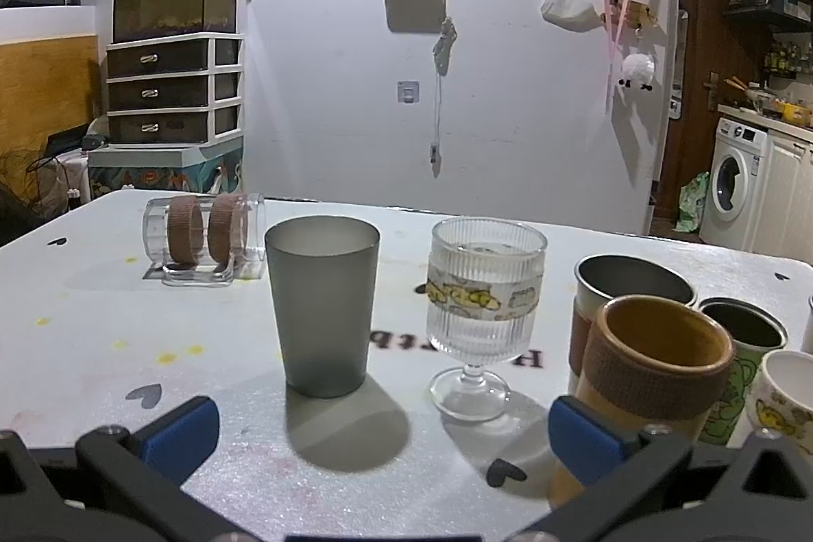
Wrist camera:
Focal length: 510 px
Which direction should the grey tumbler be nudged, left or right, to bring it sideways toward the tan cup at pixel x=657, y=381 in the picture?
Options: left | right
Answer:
right
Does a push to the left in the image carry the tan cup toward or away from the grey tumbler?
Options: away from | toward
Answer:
toward
